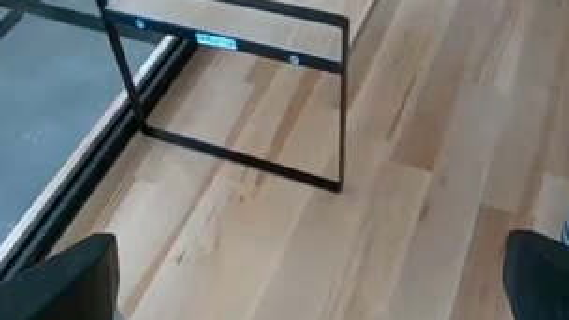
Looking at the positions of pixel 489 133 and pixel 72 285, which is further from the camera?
pixel 489 133

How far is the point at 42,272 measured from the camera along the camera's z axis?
8.7 cm

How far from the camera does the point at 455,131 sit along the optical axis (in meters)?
0.559

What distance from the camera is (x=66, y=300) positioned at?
0.273 feet

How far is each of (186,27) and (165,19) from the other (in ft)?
0.063

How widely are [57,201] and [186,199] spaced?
110mm

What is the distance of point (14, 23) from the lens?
2.083m

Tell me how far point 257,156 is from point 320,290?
0.477 ft

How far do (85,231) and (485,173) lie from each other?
1.136 feet

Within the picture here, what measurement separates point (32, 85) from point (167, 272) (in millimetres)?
1590

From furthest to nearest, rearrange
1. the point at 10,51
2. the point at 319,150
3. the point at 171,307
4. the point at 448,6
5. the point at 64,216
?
the point at 10,51, the point at 448,6, the point at 319,150, the point at 64,216, the point at 171,307

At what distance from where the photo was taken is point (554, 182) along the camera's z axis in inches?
20.42

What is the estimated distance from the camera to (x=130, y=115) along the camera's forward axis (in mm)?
575

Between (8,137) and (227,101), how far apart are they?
1360mm

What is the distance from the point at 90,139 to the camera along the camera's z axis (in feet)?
1.794

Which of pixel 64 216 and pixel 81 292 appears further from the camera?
pixel 64 216

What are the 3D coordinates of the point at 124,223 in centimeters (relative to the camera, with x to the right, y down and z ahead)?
(-13.7, 5.4, 51.2)

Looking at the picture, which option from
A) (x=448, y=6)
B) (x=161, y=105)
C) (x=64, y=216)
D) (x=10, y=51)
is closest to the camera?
(x=64, y=216)

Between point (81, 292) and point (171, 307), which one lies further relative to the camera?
point (171, 307)

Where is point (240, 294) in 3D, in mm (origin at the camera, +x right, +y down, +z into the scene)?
(-35, 104, 466)

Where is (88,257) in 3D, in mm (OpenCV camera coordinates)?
(-31, 15, 93)

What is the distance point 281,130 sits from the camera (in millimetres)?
571

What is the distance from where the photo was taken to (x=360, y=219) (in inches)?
19.82
